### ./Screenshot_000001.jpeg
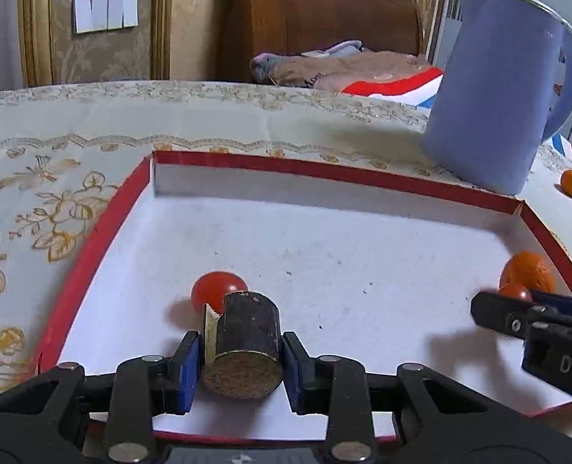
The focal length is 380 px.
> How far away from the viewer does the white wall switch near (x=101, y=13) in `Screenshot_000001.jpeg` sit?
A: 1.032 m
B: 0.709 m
B
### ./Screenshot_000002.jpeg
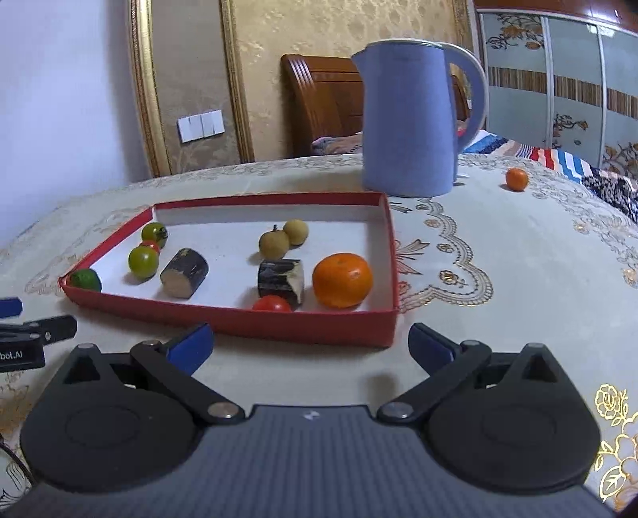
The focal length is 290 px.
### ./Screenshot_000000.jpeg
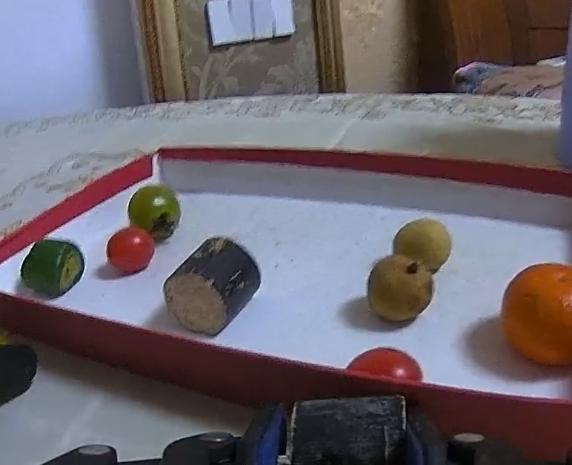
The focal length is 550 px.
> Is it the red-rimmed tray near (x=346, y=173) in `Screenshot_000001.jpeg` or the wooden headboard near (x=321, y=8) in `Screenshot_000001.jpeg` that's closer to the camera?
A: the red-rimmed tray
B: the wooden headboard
A
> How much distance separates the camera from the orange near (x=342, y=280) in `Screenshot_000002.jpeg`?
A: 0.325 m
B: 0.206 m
B
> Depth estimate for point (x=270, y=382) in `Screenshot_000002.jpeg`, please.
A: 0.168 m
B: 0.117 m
A
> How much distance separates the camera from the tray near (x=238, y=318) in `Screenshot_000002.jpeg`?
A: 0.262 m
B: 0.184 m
B
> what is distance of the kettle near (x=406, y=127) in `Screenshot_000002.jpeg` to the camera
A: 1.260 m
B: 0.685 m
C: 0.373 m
C
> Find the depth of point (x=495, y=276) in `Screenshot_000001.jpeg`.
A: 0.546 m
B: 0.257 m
B
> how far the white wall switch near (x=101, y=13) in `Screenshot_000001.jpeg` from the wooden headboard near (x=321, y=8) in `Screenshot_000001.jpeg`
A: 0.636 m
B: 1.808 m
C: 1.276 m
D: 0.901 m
D
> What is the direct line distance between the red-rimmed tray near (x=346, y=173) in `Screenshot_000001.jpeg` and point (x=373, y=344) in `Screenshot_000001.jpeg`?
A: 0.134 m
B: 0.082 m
A
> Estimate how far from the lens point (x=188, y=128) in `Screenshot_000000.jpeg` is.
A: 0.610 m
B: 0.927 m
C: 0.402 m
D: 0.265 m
A
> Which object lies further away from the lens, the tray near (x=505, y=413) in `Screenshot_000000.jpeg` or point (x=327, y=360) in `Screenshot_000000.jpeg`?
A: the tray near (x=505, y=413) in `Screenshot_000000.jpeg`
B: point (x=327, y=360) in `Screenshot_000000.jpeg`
B
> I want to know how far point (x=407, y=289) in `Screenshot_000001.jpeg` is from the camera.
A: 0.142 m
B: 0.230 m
B
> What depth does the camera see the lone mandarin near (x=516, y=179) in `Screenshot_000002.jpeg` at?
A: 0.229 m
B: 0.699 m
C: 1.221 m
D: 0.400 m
D
